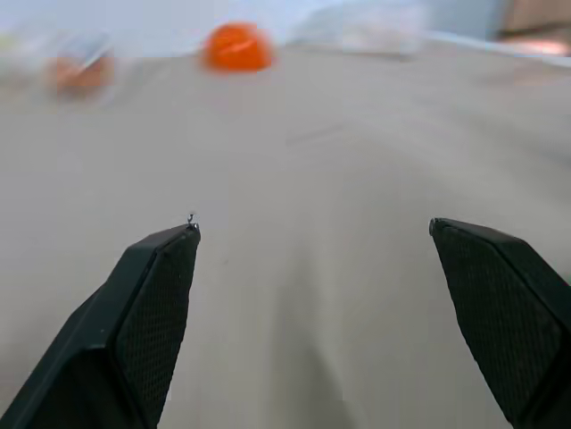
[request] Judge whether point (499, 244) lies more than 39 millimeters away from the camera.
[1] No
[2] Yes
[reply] 2
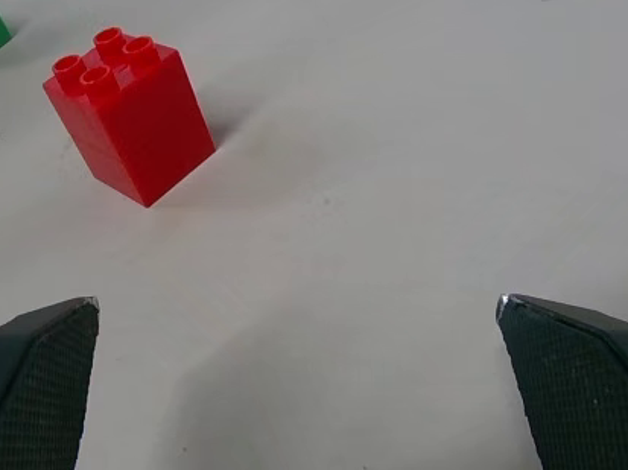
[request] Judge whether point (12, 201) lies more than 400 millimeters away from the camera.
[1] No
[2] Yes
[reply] 1
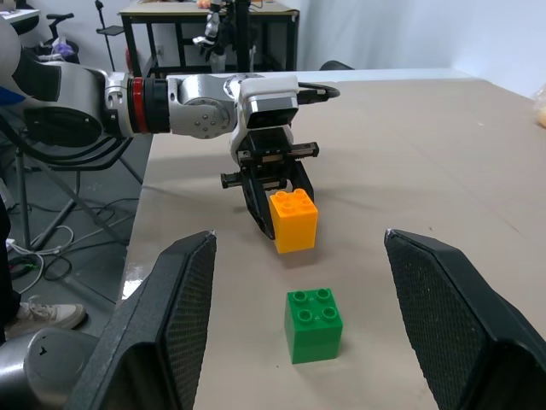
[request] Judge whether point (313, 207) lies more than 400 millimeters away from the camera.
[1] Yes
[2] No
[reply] 2
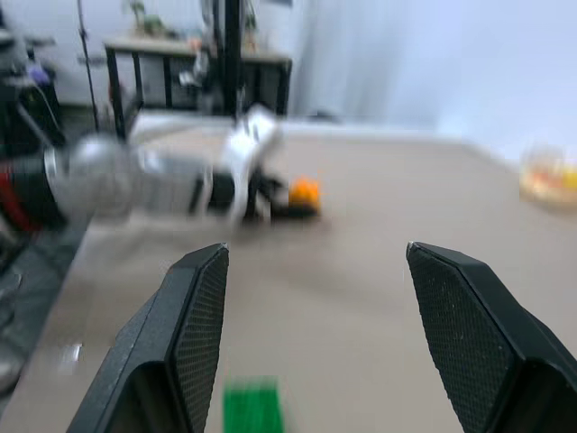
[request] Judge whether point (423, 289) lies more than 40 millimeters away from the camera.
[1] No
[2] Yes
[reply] 2
